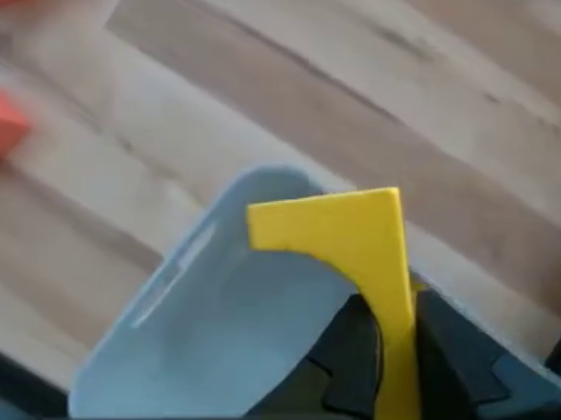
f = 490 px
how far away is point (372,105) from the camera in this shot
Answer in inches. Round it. 11 in
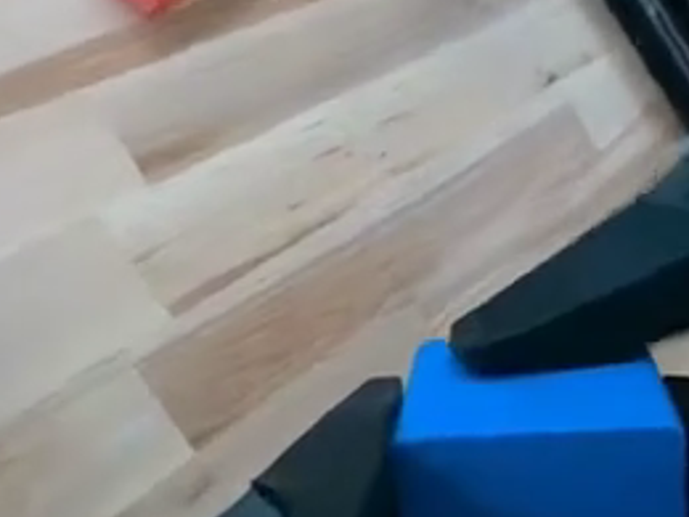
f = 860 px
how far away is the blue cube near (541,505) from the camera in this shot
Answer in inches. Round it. 3 in
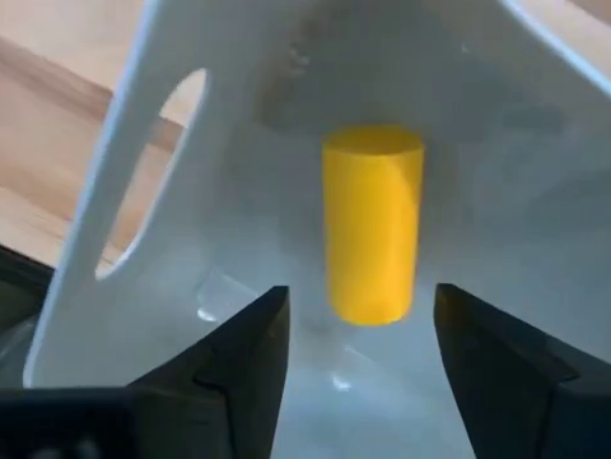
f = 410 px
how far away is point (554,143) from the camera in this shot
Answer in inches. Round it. 5 in
